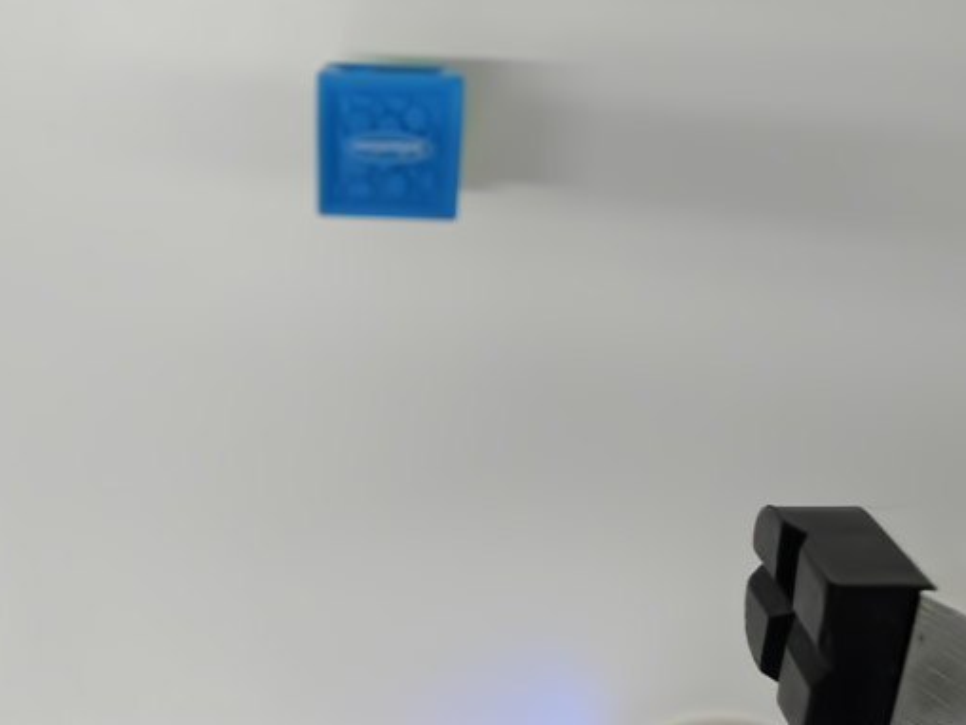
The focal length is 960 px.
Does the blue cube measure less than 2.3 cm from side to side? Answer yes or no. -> No
